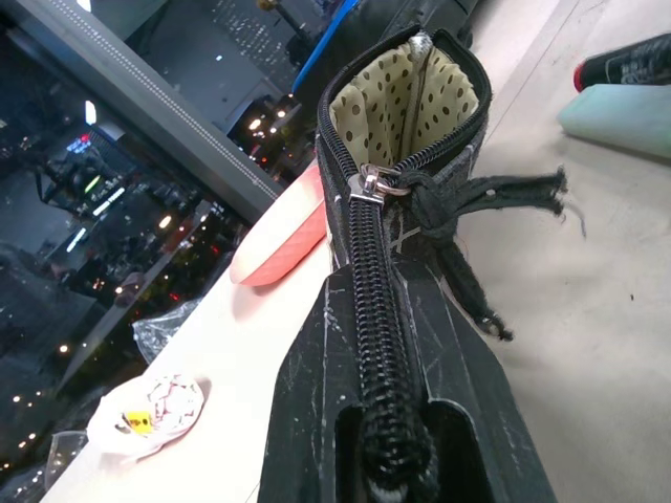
Under 9cm from the camera, the grid pouch at (404,126)?
a) Yes
b) No
=> b) No
Need the closer of the surface at (586,170) and the surface at (621,339) to the camera.
a) the surface at (621,339)
b) the surface at (586,170)
=> a) the surface at (621,339)
closer one? the surface at (317,369) / the surface at (182,453)
a) the surface at (317,369)
b) the surface at (182,453)
=> a) the surface at (317,369)
Give me the range from the camera to the surface at (235,184).
a) 157.2cm
b) 80.5cm
=> b) 80.5cm
What depth does the camera see the surface at (377,353) at?
a) 6.3cm
b) 3.6cm
c) 2.1cm
d) 1.2cm
=> a) 6.3cm
The surface at (277,396) is how far from the camera?
a) 12.8cm
b) 6.3cm
c) 26.0cm
d) 52.9cm
=> b) 6.3cm
